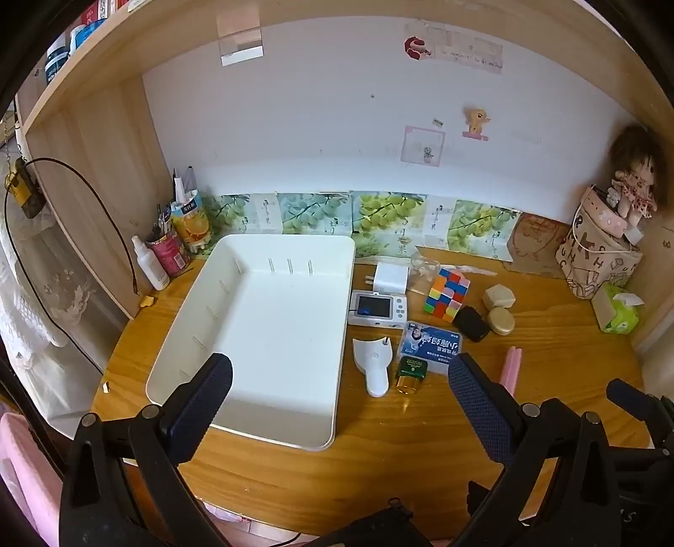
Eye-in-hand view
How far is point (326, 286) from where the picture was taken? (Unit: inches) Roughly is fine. 18 inches
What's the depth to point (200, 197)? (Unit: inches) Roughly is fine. 19 inches
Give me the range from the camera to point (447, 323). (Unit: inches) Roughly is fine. 16 inches
